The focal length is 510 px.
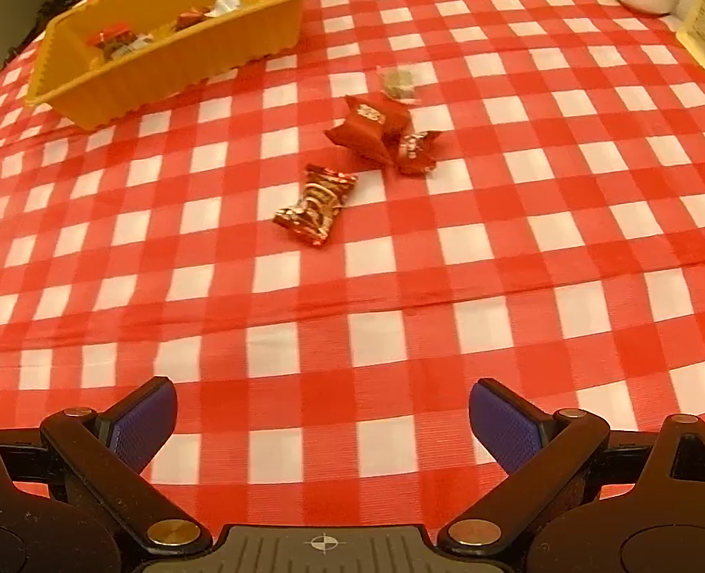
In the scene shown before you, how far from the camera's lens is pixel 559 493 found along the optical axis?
2.71 inches

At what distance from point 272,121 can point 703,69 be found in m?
0.375

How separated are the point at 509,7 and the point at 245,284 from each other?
0.356m

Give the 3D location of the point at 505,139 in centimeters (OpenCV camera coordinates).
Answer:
(10.5, -9.8, 32.8)

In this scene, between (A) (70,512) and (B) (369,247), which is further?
(B) (369,247)

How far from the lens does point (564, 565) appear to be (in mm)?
51

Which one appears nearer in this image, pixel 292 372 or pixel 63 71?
pixel 292 372

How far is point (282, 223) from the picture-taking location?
0.302 m

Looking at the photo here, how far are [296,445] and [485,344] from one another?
107 millimetres

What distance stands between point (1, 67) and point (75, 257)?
2.567m

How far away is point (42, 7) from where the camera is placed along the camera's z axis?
228.7 centimetres

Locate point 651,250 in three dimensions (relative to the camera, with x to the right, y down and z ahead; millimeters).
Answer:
(174, -19, 263)

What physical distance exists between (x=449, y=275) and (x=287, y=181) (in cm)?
13.0

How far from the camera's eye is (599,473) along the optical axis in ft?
0.277

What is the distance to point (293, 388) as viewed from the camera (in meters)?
0.256

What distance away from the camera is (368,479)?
0.228 m

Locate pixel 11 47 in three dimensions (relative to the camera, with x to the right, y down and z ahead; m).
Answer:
(-1.818, -1.267, 2.085)

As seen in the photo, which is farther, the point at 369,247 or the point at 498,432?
the point at 369,247

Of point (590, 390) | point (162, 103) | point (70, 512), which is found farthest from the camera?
point (162, 103)

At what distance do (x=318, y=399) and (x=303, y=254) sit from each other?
0.092 meters

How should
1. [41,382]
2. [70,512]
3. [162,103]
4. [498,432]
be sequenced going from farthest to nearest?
[162,103] > [41,382] > [498,432] > [70,512]

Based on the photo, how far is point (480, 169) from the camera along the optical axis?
31.7cm

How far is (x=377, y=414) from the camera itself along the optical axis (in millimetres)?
244
